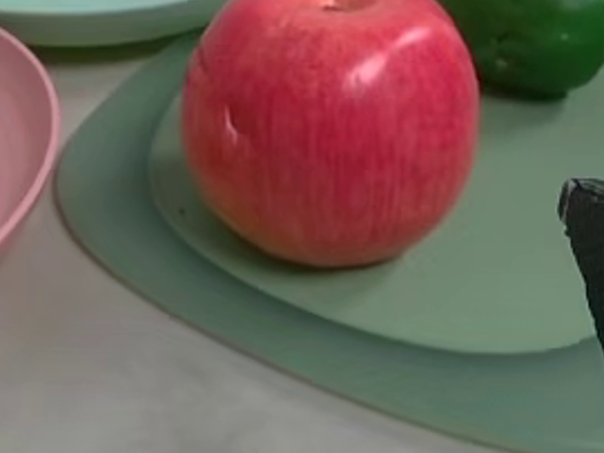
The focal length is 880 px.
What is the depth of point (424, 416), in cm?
19.8
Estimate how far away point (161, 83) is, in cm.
30.7
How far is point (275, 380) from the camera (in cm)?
20.8
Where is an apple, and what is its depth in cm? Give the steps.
Position in the image: (333, 88)
Endpoints: (181, 117), (478, 117)
Apparent size = 478 - 181 = 297 px
Physical size: about 7.3 cm
Depth = focal length * physical size / apparent size = 880 * 7.3 / 297 = 21.6 cm
